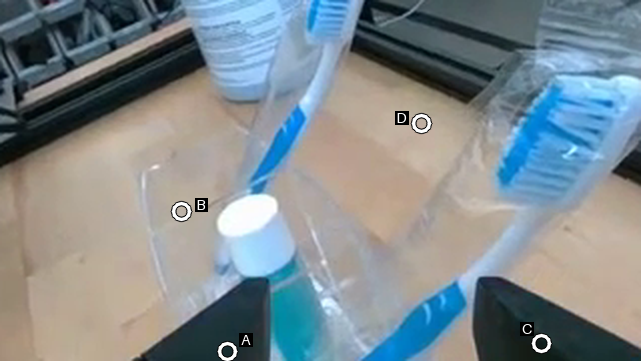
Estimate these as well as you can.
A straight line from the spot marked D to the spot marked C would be 346 millimeters long.
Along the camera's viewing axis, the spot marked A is 75 millimeters out.
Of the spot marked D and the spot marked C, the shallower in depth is the spot marked C.
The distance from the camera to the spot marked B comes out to 414 millimeters.
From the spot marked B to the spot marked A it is 348 millimeters.
